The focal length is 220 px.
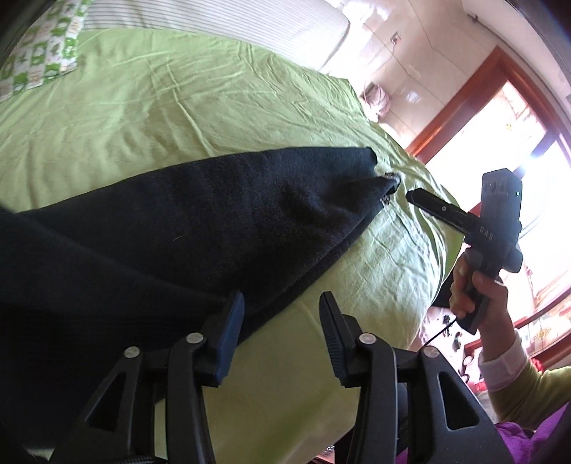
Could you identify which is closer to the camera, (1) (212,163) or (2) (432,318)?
(1) (212,163)

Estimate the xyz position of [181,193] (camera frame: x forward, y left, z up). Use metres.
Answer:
(0.145, 0.071, 0.034)

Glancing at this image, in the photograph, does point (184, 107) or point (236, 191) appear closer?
point (236, 191)

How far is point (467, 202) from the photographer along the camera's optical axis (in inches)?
56.80

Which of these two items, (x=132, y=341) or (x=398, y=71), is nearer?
(x=132, y=341)

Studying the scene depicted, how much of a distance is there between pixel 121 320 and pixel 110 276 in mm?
27

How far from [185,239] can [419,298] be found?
0.873 feet

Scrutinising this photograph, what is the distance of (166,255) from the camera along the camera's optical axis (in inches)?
5.10

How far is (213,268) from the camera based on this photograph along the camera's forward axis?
14.3 cm

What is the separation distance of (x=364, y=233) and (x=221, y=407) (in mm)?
221

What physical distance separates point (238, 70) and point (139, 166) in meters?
0.339

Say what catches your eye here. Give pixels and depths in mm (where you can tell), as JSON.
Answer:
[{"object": "doorway", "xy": [500, 143]}, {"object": "green bedsheet", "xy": [143, 107], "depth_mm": 219}]

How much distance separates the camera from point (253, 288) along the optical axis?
0.148m

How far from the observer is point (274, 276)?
0.158 metres

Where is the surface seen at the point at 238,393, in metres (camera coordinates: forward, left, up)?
(0.124, 0.029, -0.106)

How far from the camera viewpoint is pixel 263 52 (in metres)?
0.422

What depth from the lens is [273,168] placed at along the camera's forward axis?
0.194 m

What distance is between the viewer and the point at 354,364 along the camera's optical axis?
0.223 feet
